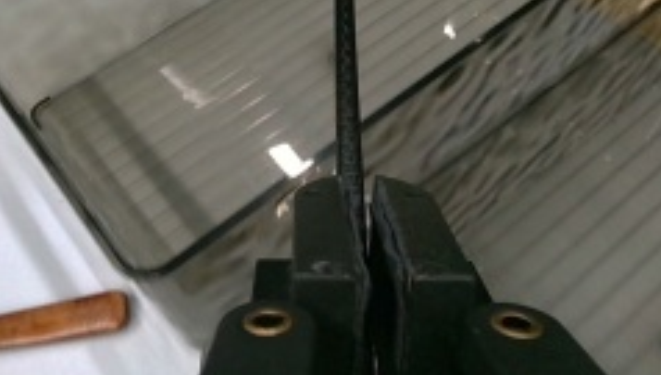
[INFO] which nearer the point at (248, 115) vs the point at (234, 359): The point at (234, 359)
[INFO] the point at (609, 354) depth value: 0.213 m
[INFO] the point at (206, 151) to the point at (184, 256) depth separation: 0.109 m
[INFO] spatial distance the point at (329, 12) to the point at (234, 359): 0.260 m
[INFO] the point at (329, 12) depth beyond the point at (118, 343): 0.081 m
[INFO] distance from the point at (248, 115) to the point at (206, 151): 0.025 m
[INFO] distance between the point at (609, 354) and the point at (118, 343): 0.174 m
